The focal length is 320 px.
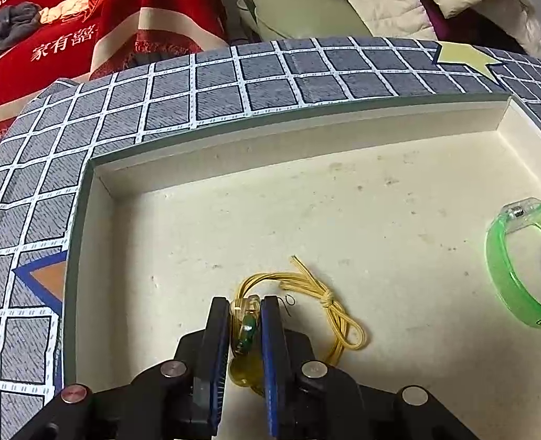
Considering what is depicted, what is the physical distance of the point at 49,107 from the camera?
24.9cm

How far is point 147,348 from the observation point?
12.3 centimetres

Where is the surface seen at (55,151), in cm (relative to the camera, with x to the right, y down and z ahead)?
(-16.6, -5.5, 20.9)

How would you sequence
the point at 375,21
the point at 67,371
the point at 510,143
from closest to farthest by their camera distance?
the point at 67,371, the point at 510,143, the point at 375,21

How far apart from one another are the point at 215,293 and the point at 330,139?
104 mm

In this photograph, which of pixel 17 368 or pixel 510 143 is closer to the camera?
pixel 17 368

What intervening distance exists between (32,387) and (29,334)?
2.9 cm

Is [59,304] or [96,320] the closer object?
[96,320]

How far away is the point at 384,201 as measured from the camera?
0.165 m

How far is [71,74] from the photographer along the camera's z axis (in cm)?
65.3

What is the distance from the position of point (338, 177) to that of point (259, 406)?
0.122 metres

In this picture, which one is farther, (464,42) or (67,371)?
(464,42)

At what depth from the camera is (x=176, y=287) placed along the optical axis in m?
0.140

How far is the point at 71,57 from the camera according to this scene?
637mm

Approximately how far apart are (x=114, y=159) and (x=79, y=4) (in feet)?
3.699

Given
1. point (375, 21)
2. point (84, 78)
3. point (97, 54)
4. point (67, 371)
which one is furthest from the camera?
point (84, 78)

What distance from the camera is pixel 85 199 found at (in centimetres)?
13.6

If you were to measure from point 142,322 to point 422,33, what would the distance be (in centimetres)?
56.2

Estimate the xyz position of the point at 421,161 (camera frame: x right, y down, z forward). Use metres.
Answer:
(0.093, -0.035, 0.182)

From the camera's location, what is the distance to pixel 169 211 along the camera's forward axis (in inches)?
6.51

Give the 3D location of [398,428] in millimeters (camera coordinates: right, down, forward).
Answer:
(29, 45, 57)

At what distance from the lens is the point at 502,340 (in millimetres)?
116

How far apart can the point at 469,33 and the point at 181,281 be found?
0.654m
